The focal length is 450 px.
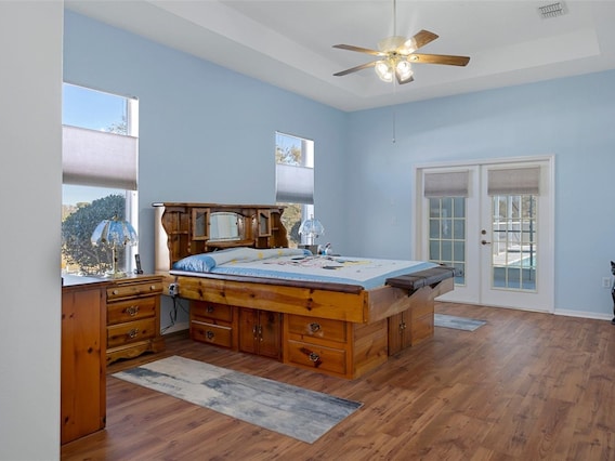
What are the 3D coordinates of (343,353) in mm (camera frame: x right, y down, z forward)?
(268, 906, 3351)

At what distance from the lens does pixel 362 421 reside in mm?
2625

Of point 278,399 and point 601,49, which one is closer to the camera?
point 278,399

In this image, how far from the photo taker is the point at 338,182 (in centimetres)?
719

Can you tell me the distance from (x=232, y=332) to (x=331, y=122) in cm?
404

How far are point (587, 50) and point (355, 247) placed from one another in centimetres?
399

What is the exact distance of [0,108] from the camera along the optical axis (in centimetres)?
88

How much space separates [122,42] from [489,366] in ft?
14.0

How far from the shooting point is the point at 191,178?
483cm

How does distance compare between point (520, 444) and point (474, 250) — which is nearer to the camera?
point (520, 444)

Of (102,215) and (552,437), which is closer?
(552,437)

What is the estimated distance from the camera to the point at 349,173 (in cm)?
737

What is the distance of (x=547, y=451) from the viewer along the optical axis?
7.45 ft

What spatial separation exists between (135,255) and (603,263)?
514cm

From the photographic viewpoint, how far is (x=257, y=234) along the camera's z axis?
521 cm

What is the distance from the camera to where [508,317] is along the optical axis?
5.36m

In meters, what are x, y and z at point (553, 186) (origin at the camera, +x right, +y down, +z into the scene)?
(3.03, -0.54, 5.55)

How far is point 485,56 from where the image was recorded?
549cm

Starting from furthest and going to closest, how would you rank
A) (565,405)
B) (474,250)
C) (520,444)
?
(474,250) > (565,405) > (520,444)

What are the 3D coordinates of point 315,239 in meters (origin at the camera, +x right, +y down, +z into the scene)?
(0.12, 0.14, 6.73)

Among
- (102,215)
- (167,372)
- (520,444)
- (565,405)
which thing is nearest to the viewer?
(520,444)

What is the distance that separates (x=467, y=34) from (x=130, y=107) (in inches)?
143

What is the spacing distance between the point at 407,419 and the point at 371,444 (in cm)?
39
